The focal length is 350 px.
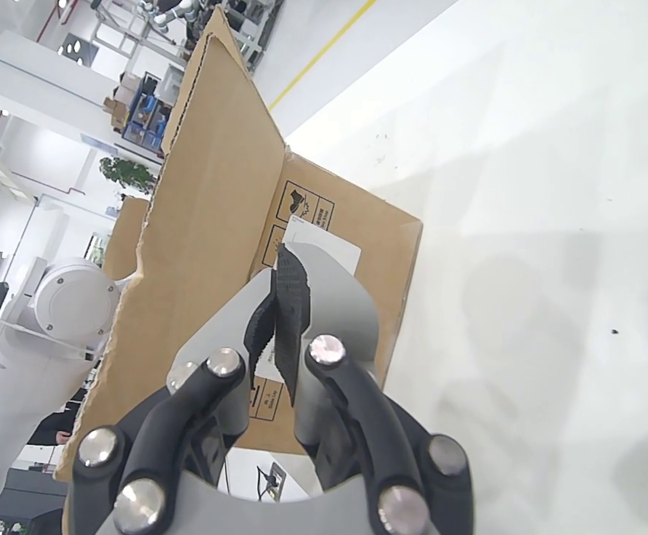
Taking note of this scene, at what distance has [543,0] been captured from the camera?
1.004 feet

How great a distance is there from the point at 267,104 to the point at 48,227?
5.861m

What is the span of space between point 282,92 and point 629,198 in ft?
11.438

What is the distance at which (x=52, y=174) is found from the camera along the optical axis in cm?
642.8

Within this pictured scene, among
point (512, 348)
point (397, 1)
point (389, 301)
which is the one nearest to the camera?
point (512, 348)

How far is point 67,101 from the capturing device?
515.3 cm

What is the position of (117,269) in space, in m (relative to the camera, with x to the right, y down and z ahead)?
(-0.255, 0.002, 0.398)

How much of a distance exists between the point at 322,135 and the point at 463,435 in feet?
1.706

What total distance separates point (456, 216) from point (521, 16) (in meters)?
0.195

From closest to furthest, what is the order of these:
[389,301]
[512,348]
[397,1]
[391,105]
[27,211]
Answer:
[512,348] < [389,301] < [391,105] < [397,1] < [27,211]

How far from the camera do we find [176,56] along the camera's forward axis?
17.480 feet

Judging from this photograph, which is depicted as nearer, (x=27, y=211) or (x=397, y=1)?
(x=397, y=1)

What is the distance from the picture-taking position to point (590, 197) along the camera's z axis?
234mm

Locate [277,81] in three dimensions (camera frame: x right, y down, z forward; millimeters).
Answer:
(-496, -1921, 3558)

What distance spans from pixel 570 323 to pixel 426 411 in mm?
122

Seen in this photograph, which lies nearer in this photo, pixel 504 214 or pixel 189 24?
pixel 504 214

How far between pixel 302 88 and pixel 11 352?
117.56 inches

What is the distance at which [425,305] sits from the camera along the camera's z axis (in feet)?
1.046

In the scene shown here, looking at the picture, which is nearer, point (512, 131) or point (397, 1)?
point (512, 131)

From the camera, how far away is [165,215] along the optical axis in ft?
0.543

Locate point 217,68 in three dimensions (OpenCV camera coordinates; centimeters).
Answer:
(-5.7, -10.6, 17.8)

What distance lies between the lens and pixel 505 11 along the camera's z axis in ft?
1.121

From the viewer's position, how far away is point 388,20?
6.416 ft
